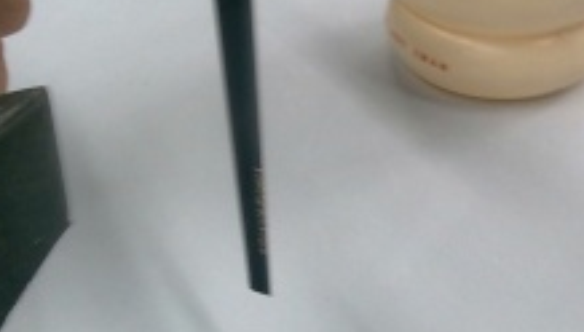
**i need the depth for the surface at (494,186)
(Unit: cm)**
About 21.6 cm from the camera.

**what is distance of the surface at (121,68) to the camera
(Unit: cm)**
Around 31.2 cm.

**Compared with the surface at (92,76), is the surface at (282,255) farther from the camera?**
No

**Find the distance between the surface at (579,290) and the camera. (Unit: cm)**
It's roughly 18.1 cm from the lens.

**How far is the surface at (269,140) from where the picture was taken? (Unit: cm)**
Its depth is about 25.3 cm.

